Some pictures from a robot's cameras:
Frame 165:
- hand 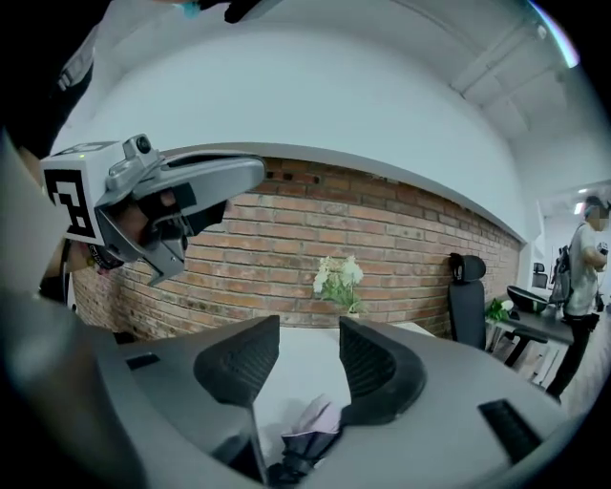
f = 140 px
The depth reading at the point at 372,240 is fifty-eight centimetres.
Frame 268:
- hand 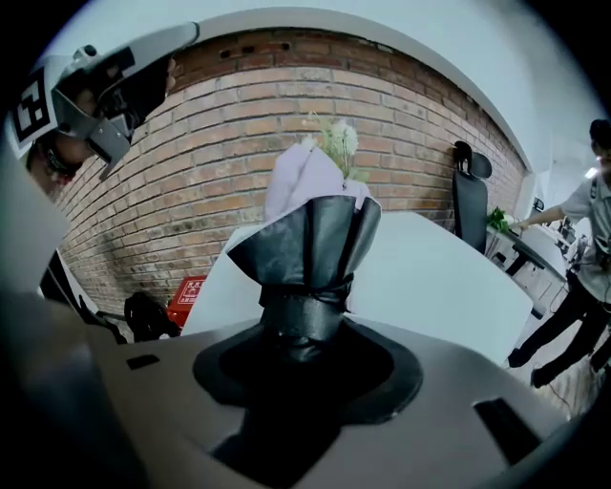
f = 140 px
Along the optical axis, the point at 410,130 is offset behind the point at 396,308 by twenty centimetres.
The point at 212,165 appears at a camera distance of thirty-nine centimetres.
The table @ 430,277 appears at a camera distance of twenty-five centimetres.
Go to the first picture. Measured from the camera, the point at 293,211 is fifty-five centimetres away.
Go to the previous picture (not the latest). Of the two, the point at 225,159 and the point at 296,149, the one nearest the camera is the point at 225,159.
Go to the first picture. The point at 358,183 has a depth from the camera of fifty-eight centimetres.
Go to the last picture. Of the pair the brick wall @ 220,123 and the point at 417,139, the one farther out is the point at 417,139.
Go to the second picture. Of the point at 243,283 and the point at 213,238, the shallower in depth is the point at 243,283.
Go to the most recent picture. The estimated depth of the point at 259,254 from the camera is eight centimetres.
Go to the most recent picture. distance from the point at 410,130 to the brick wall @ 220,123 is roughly seventy centimetres
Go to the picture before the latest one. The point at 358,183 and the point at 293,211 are thirty-one centimetres apart.
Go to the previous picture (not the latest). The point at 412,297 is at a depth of sixty centimetres.
